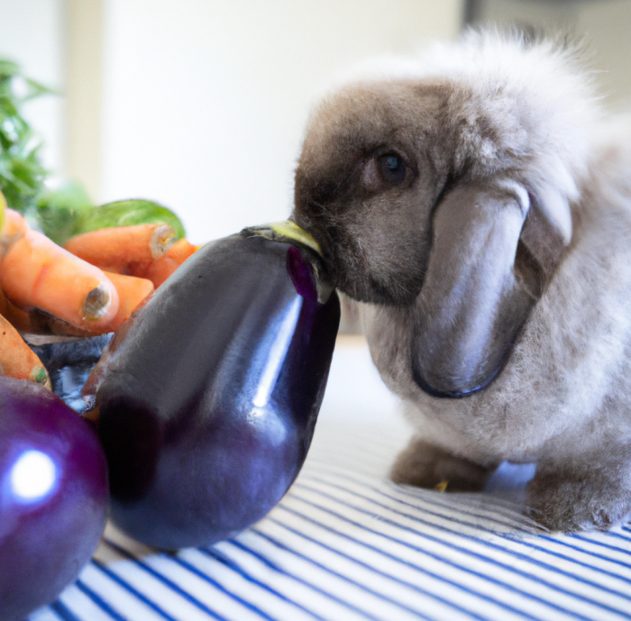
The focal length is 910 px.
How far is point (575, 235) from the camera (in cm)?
44.4
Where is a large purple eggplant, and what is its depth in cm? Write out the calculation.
Pixel: (216, 390)
Edge pixels: (146, 542), (292, 225)
Size in pixels = sqrt((292 - 146)^2 + (542 - 225)^2) = 349 px
Physical size: about 15.5 cm
Depth = focal length * physical size / size in pixels = 910 * 15.5 / 349 = 40.4 cm
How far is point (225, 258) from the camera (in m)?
0.422
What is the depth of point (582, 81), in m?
0.484
